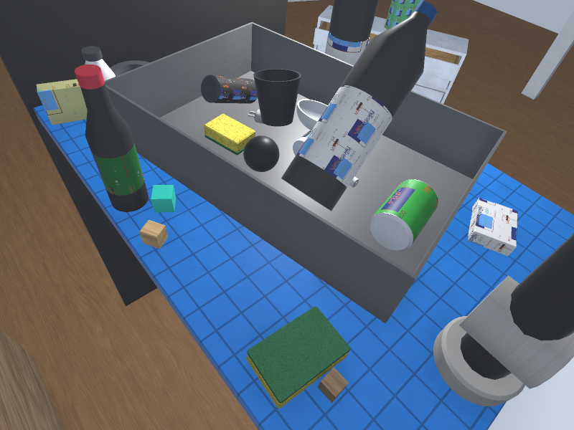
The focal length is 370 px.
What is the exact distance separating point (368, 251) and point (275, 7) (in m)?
0.84

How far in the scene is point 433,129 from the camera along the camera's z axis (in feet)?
2.41

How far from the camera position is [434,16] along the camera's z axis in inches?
20.16

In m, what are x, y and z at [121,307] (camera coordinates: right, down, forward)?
(-0.633, 0.353, 1.409)

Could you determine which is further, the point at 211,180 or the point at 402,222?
the point at 211,180

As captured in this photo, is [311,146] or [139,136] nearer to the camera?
[311,146]

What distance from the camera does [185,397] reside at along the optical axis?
4.014 feet

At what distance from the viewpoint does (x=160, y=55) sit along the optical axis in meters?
0.88

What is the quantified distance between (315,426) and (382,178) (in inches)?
17.96

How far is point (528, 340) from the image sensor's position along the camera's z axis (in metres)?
0.37

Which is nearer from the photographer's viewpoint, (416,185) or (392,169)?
(416,185)

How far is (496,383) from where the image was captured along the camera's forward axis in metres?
0.44

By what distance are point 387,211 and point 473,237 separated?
7.06 inches

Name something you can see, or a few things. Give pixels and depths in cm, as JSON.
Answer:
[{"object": "sponge", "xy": [297, 355], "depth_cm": 45.0}, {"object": "bottle", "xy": [361, 110], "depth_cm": 48.6}, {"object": "box", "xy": [62, 101], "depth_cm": 71.2}]

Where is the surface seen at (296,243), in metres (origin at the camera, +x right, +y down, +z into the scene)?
(0.014, 0.042, 0.542)

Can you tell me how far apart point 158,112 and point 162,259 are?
364 millimetres

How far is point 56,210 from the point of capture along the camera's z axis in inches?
66.30

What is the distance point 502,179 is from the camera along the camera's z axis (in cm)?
75.6
